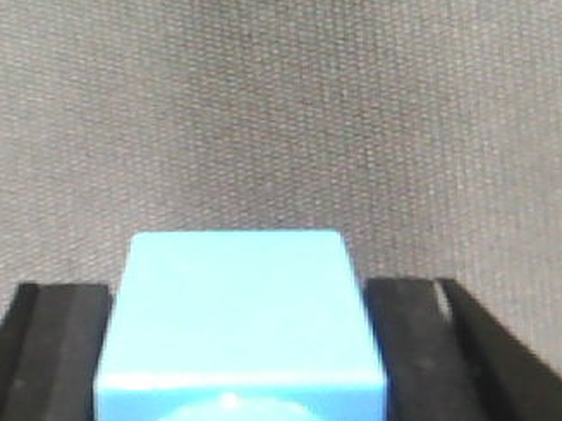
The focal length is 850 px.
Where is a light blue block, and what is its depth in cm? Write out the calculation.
Location: (239, 384)
Edges: (95, 392), (385, 392)
Span in the image = 385 − 95 = 290 px
Real span ≈ 2.8 cm
Depth = focal length × real span ÷ span in the image = 850 × 2.8 ÷ 290 = 8.2 cm
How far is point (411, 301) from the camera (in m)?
0.100
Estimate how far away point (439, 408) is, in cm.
8.4
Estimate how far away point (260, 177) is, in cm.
22.3
